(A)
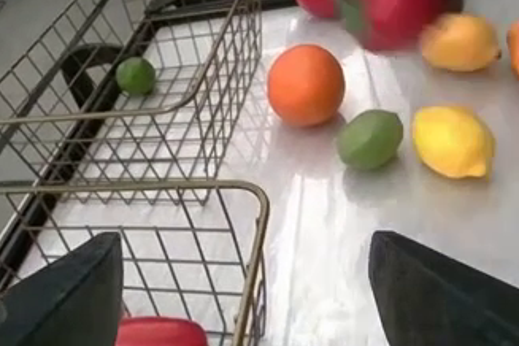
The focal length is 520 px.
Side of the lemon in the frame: right.
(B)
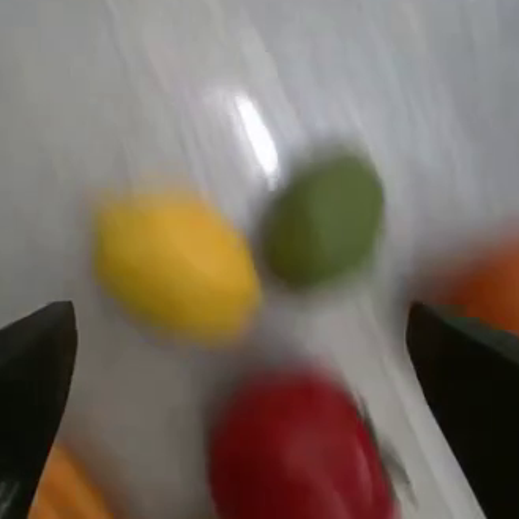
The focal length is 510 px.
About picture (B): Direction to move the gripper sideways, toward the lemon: left.
